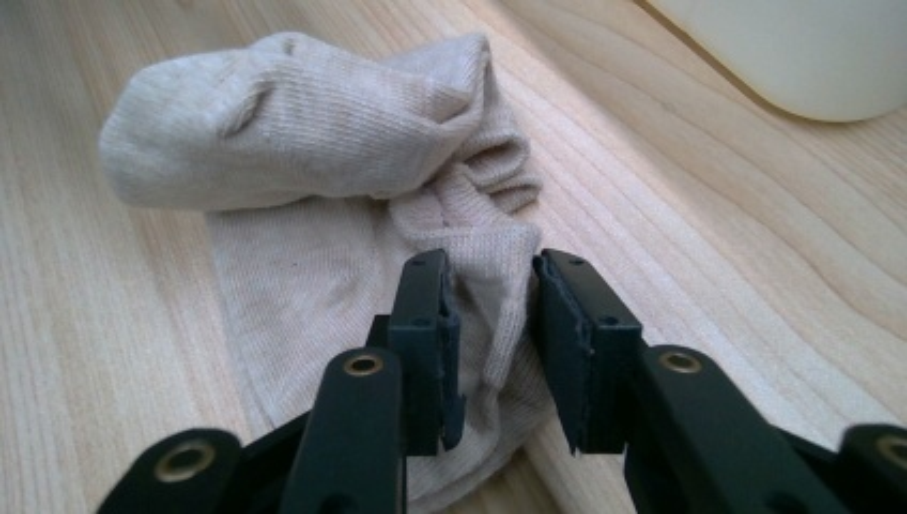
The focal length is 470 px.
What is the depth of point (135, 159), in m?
0.086
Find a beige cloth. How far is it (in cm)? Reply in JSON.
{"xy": [375, 148], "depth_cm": 8.8}
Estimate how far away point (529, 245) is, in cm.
8.9
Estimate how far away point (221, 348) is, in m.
0.115
